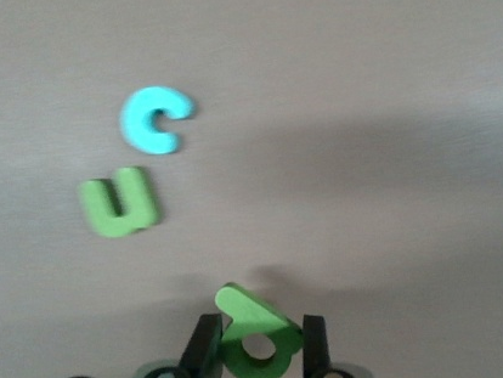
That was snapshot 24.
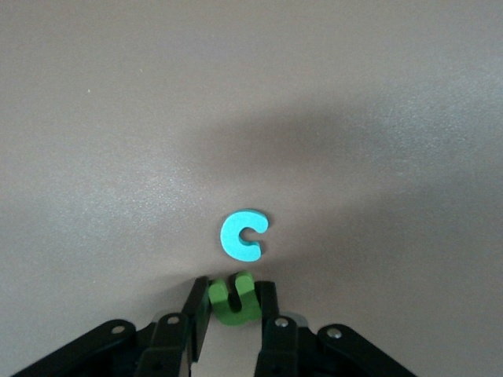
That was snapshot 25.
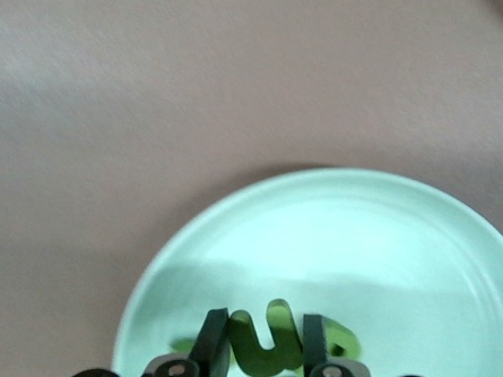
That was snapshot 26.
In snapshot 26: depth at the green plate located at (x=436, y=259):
0.200 m
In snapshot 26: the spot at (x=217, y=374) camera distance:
0.140 m
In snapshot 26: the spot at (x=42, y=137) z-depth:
0.212 m
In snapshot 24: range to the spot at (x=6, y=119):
0.189 m
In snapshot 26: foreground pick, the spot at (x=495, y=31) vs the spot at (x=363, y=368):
the spot at (x=363, y=368)
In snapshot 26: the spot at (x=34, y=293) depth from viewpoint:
0.223 m
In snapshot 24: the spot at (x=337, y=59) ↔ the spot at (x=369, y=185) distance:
0.050 m
